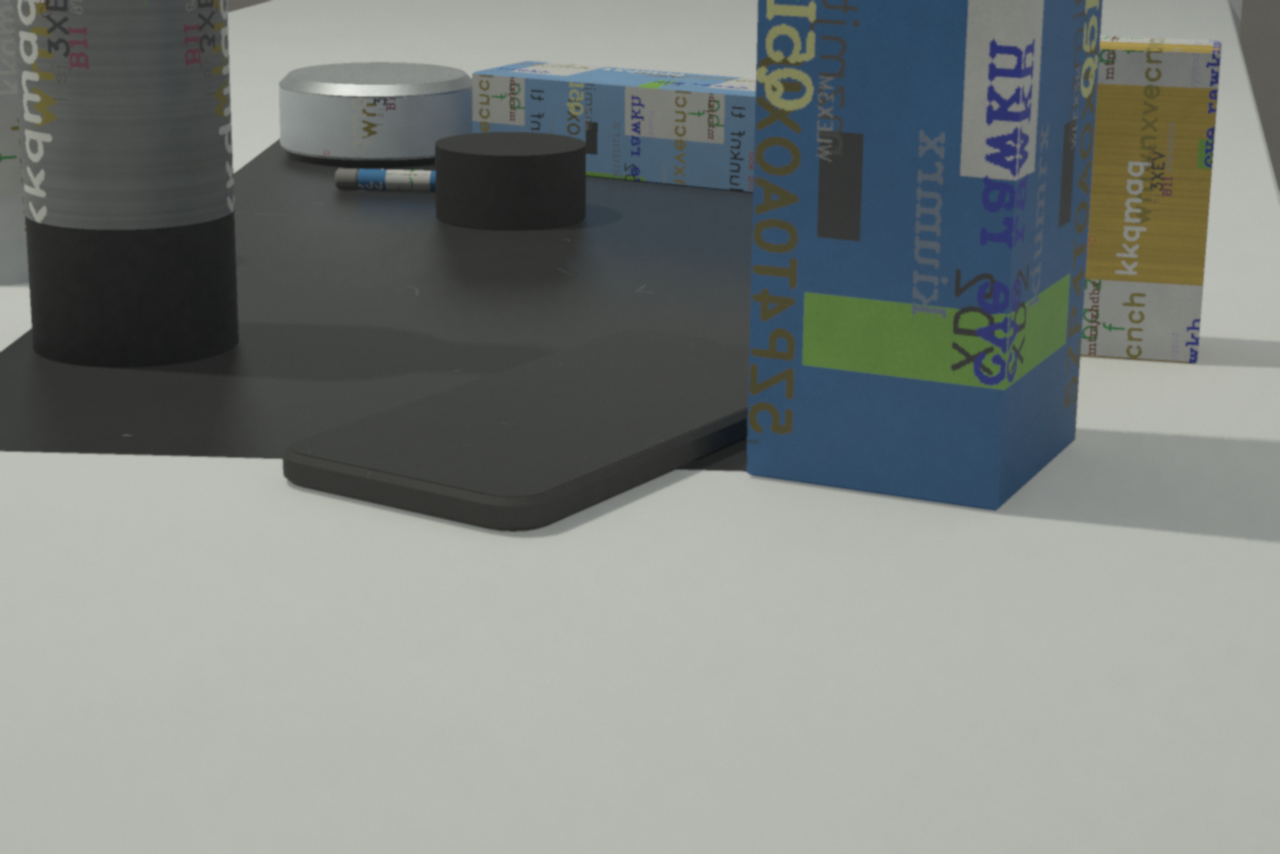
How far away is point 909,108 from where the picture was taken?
54.7 cm

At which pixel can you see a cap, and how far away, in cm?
(510, 180), 87.9 cm

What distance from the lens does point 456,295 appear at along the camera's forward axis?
0.778m

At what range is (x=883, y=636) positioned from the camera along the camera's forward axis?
1.583 ft

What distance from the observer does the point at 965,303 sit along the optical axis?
21.73 inches

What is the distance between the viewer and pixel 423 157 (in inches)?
39.93

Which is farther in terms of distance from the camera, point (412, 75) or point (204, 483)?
point (412, 75)

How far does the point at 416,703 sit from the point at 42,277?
0.287 m

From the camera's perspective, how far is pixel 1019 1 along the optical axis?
0.530 m

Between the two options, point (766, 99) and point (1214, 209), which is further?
point (1214, 209)

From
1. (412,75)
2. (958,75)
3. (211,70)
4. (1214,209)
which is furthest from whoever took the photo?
(412,75)

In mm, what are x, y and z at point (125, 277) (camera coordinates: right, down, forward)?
(-145, -42, 676)

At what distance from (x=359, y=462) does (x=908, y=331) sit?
0.133m

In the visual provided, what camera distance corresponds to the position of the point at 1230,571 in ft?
1.718

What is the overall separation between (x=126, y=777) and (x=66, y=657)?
6.1 centimetres

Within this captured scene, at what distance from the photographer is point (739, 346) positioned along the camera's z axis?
2.234 feet

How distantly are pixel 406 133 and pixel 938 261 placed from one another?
0.493 m

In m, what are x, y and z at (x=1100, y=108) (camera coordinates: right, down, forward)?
(0.132, -0.092, 0.689)
